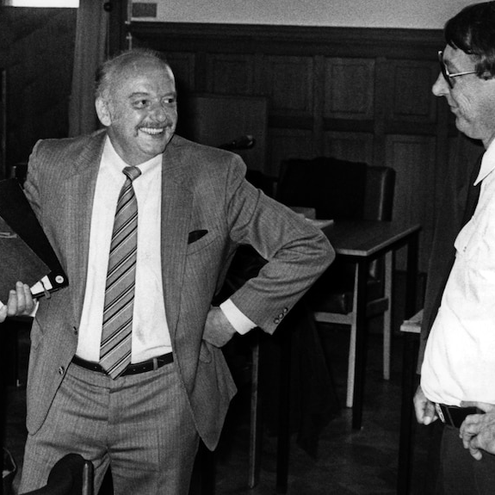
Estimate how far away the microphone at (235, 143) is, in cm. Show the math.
Edge pixels: (218, 147), (255, 139)
Actual size across the line of sight ≈ 13.8 cm
Apparent size = √((255 - 218)² + (147 - 139)²) = 38 px
Focal length ≈ 1020 px
Distance = focal length · actual size / apparent size = 1020 · 13.8 / 38 = 370.4 cm
